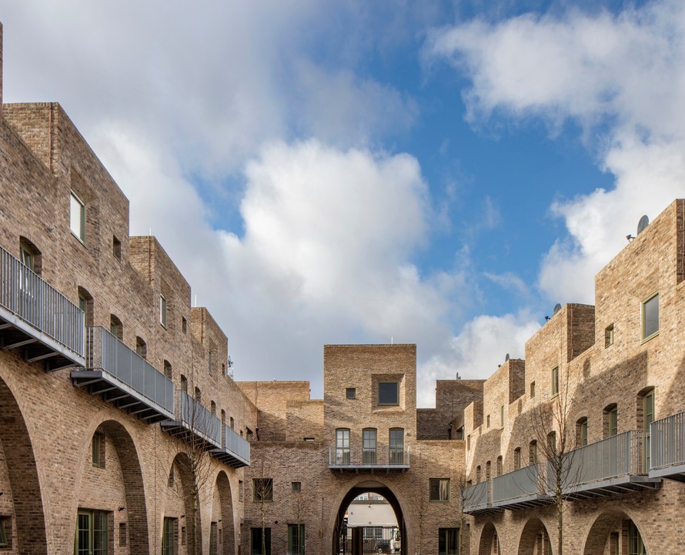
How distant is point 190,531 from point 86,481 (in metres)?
11.0

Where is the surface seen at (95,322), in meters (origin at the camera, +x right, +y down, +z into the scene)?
(-6.13, 1.12, 21.03)

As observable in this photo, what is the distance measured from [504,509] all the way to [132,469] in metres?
15.8

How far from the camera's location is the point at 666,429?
17774mm

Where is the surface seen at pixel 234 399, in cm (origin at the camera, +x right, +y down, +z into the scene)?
(-548, 621, 4266)

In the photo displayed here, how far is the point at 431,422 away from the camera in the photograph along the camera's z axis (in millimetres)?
53513

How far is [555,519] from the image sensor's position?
87.2ft

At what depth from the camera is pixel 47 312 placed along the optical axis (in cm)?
1674

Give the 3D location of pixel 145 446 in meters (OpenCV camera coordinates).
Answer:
(-5.84, 5.03, 25.00)

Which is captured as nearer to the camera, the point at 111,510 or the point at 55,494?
the point at 55,494

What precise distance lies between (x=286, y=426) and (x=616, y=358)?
29.5 meters

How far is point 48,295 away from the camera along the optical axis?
55.5ft

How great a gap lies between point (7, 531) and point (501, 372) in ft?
78.6

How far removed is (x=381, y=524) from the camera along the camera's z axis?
55.1 m

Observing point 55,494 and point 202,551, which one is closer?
point 55,494

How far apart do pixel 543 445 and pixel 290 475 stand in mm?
18254

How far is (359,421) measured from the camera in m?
44.1

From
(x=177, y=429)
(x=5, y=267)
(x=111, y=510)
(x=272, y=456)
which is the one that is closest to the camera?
(x=5, y=267)

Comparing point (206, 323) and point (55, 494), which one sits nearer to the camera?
point (55, 494)

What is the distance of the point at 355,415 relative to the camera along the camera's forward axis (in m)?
44.2

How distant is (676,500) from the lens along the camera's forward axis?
1813 cm

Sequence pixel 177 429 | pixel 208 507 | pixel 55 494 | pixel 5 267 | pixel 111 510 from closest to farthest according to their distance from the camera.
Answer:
pixel 5 267
pixel 55 494
pixel 111 510
pixel 177 429
pixel 208 507

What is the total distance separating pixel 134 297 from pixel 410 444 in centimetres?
2263
